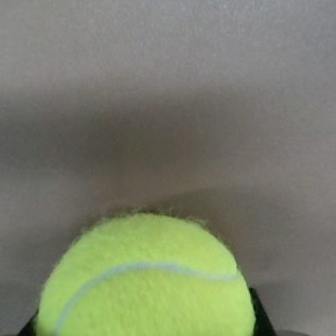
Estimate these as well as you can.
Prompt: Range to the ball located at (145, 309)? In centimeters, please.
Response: around 10.9 cm

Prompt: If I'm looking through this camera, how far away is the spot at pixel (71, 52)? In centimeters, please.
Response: around 13.3 cm

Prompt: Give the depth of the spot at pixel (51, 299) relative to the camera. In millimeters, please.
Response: around 116 mm

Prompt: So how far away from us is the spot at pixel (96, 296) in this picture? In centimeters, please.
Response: around 11.1 cm

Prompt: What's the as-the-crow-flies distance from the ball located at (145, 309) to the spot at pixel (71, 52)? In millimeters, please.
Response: around 83 mm

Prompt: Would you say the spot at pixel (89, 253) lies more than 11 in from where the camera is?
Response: no

